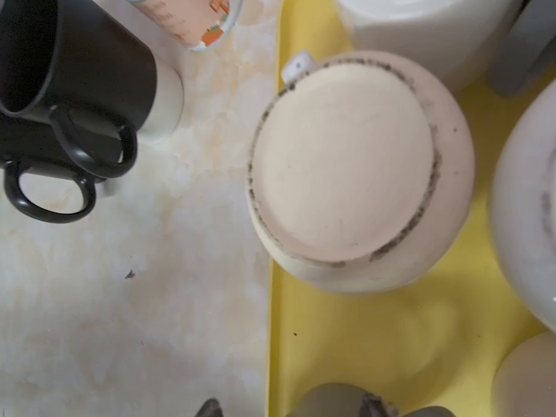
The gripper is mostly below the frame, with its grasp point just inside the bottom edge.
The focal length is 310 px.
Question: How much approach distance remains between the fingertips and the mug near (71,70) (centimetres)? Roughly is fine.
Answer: ~15 centimetres.

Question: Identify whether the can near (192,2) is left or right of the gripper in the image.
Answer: Left.

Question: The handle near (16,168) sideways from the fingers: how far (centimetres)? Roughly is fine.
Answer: 21 centimetres left.

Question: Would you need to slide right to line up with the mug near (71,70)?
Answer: No.

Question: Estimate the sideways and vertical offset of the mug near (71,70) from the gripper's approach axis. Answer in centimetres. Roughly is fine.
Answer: 13 centimetres left, 9 centimetres up.

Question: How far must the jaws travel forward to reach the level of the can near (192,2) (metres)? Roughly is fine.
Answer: ~0.20 metres.

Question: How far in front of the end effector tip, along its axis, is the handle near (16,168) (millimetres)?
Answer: ~179 millimetres.

